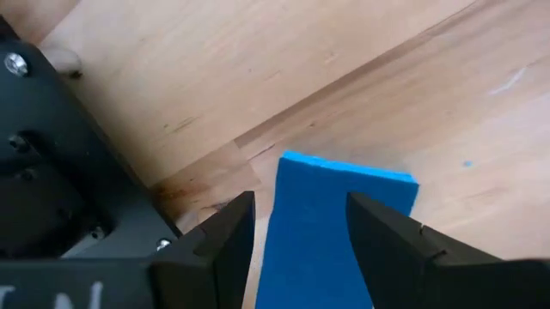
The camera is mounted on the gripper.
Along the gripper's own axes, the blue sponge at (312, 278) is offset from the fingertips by 1 cm to the right, 5 cm down and 2 cm forward.
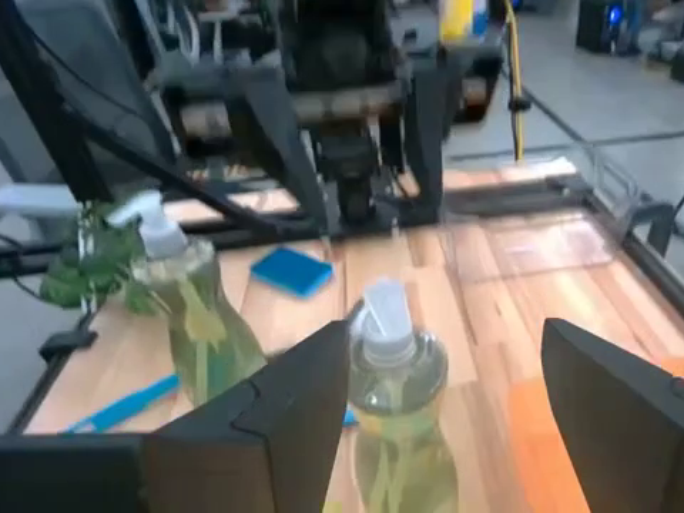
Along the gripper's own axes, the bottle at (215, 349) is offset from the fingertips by 17 cm to the left, 15 cm down and 24 cm forward.
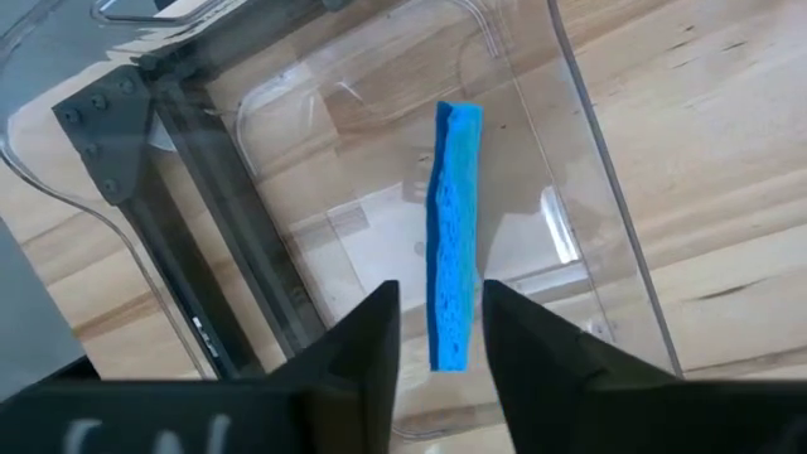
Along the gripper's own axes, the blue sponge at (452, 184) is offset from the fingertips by 1 cm to the right, 2 cm up and 4 cm forward.
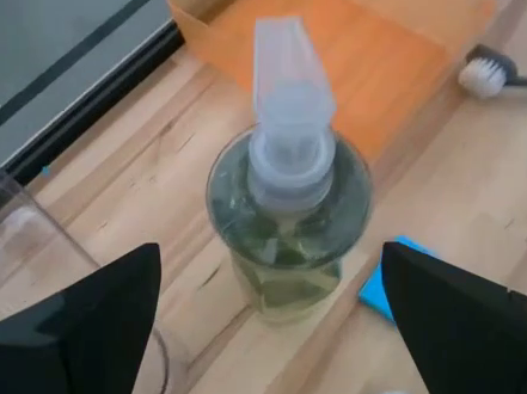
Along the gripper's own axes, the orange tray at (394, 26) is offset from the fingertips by 16 cm to the right, 9 cm up and 36 cm forward.
